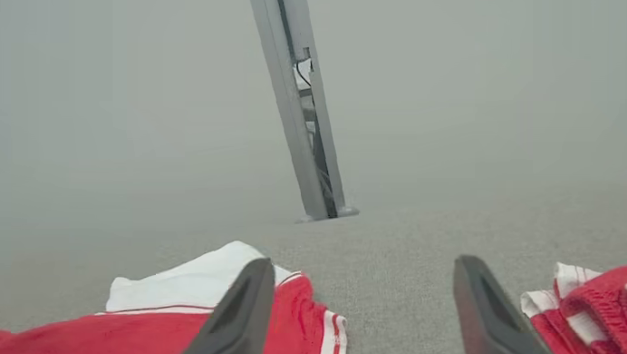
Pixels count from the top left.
### Work out which of the point at (110, 5) and the point at (372, 242) is closer to the camera.
[A] the point at (110, 5)
[B] the point at (372, 242)
B

### How far from the camera would you say the point at (318, 286) is?
[A] 13.2 inches
[B] 7.2 inches
[C] 3.9 inches
A

### For my depth test, please say which of the point at (53, 161) and the point at (403, 68) is the farther object.
[A] the point at (403, 68)
[B] the point at (53, 161)
B

### 41 inches: is the point at (539, 82) farther than that from the camera?
[A] Yes
[B] No
B

### need distance the point at (318, 286) to the point at (539, 82)
[A] 17.6 inches
[B] 4.7 inches
[C] 9.1 inches
[D] 2.4 inches
A

### Tell me how far into the scene the point at (135, 93) sits, measured from the camera.
[A] 11.8 inches
[B] 24.7 inches
[C] 17.0 inches
B

### Kindly provide the distance between the point at (135, 93) and the point at (53, 161).
[A] 12.8 inches
[B] 7.1 inches
B

